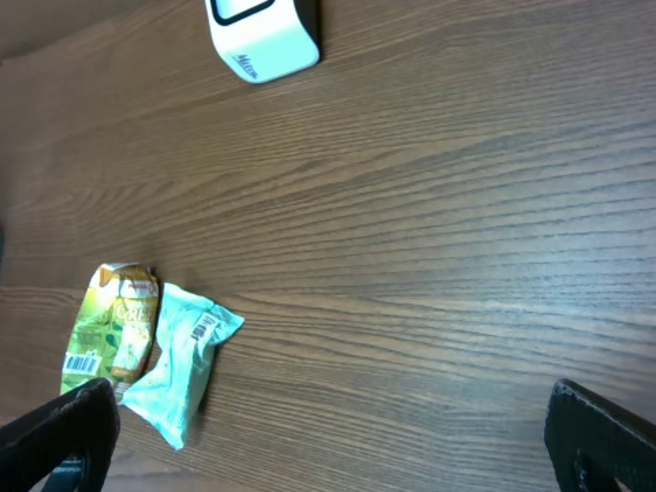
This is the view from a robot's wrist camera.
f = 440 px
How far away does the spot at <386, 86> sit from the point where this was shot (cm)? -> 37.8 cm.
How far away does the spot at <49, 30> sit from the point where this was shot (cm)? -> 69.9 cm.
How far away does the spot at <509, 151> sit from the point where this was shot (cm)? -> 31.8 cm.
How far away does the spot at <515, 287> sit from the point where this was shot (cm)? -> 29.9 cm.
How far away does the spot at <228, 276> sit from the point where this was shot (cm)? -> 42.3 cm.
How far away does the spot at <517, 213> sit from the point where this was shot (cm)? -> 30.7 cm.
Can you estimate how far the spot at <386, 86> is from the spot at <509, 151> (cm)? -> 12.1 cm.
